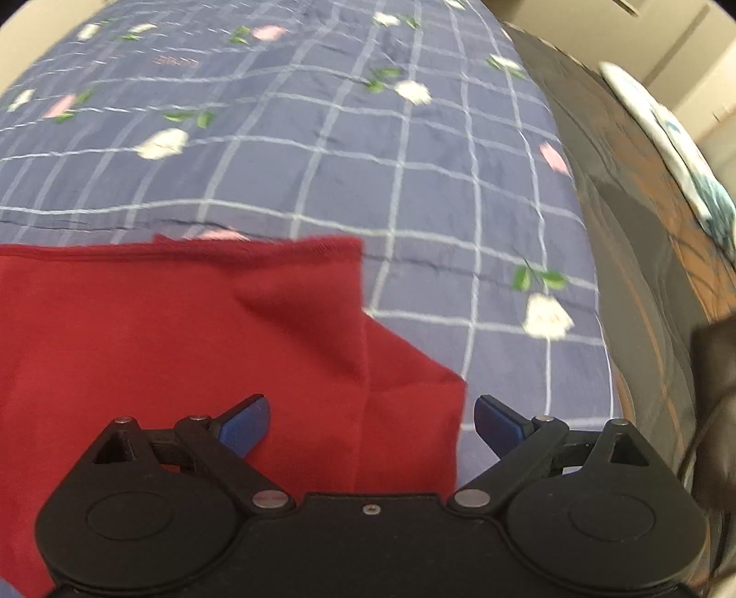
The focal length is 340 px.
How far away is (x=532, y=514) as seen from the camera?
0.049m

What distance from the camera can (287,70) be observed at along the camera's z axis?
0.955 feet

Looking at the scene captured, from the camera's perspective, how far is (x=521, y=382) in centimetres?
21.8

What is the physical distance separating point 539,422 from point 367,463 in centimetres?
9.3

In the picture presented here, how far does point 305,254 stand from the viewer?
16.0 centimetres

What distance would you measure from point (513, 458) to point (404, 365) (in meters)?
0.122

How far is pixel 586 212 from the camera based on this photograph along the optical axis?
1.217 ft

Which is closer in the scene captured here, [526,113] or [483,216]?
[483,216]

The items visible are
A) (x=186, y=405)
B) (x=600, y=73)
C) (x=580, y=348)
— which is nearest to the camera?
(x=186, y=405)

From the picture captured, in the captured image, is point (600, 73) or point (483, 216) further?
point (600, 73)

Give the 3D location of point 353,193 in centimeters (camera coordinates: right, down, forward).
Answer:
(-1.4, -9.3, 24.4)

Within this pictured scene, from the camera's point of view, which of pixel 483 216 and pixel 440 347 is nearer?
pixel 440 347

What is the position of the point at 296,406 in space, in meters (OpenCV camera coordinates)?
(-0.037, 0.043, 0.160)

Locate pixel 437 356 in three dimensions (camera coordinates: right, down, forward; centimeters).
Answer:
(4.1, 2.4, 21.2)

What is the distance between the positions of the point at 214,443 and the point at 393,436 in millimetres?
106

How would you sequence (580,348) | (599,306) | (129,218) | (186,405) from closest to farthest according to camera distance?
(186,405)
(129,218)
(580,348)
(599,306)

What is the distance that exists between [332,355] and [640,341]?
0.372 m

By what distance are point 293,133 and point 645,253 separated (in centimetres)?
49.5

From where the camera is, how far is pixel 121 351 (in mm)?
158

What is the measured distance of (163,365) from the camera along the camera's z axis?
0.525 ft

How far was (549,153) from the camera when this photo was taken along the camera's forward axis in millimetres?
322

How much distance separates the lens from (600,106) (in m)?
0.581

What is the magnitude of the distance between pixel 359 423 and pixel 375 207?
15.7 cm
